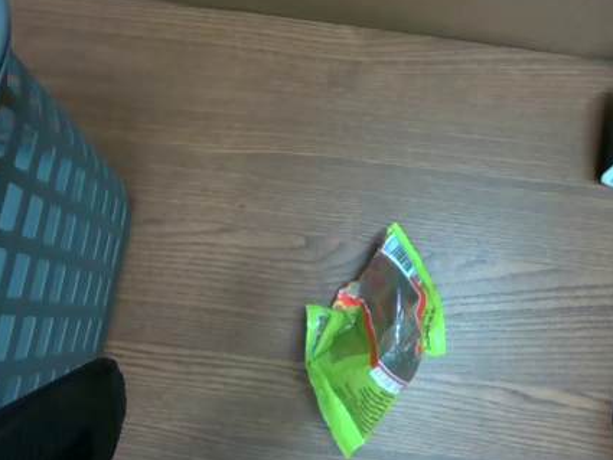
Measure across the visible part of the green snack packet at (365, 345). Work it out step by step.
Physical size ≈ 14.3 cm
Endpoints: (316, 393), (430, 283)
Apparent size = √((430 - 316)² + (393 - 283)²) = 158 px
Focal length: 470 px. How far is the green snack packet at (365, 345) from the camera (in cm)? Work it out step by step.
Distance = focal length · physical size / apparent size = 470 · 14.3 / 158 = 42.5 cm
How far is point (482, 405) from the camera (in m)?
0.45
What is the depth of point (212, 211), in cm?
48.4
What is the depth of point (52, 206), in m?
0.32
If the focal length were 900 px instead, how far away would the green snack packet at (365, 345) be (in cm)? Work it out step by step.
Distance = focal length · physical size / apparent size = 900 · 14.3 / 158 = 81.5 cm
